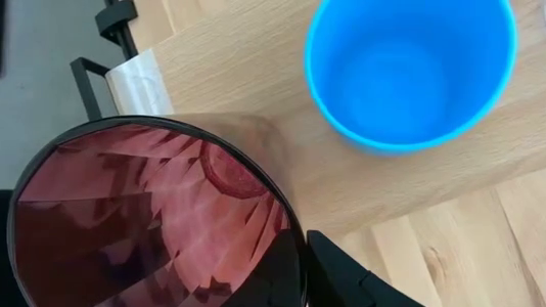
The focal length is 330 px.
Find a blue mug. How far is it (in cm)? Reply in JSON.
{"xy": [411, 67], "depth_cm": 20.8}
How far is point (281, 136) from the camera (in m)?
0.245
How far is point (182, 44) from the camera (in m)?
0.255
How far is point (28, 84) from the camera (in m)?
1.518
